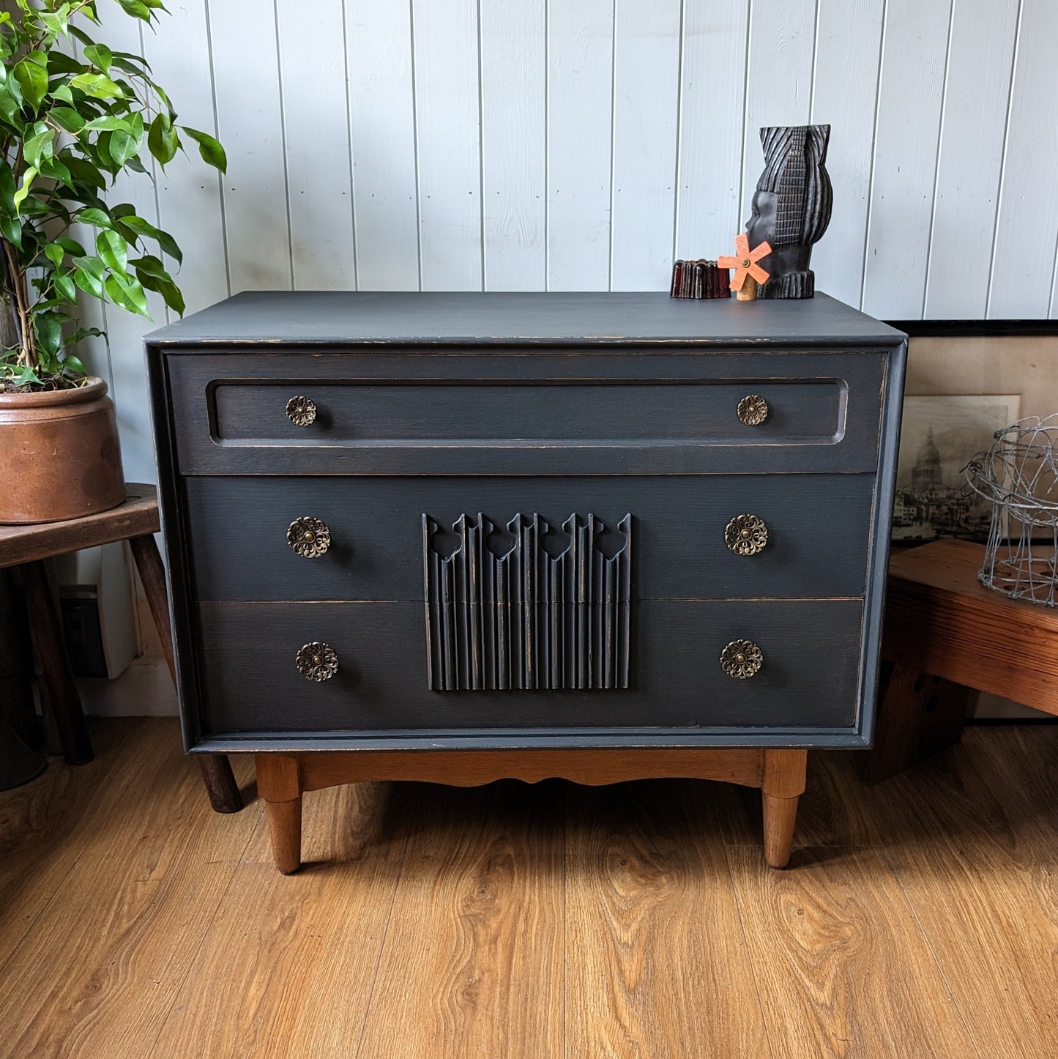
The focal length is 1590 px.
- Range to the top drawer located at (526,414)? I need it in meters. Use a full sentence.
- The top drawer located at (526,414) has a depth from the camera of 1.673 m.
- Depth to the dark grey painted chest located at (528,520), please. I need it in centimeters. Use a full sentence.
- From the lens, the dark grey painted chest located at (528,520) is about 170.6 cm away.
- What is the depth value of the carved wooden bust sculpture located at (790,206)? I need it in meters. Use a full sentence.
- The z-distance from the camera to the carved wooden bust sculpture located at (790,206) is 1.908 m.
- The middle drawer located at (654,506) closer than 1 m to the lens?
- no
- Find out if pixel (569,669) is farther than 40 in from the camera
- yes
